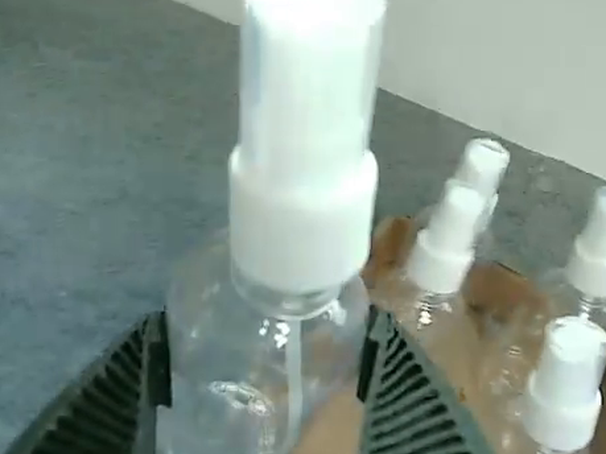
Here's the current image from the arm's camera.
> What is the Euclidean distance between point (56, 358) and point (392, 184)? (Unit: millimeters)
242 millimeters
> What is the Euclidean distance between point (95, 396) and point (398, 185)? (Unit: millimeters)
341 millimeters
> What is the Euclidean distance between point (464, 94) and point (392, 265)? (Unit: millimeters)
159 millimeters
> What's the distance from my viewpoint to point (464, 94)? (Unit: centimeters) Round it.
45 centimeters
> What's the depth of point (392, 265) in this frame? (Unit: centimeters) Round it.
37 centimeters
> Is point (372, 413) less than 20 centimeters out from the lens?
Yes
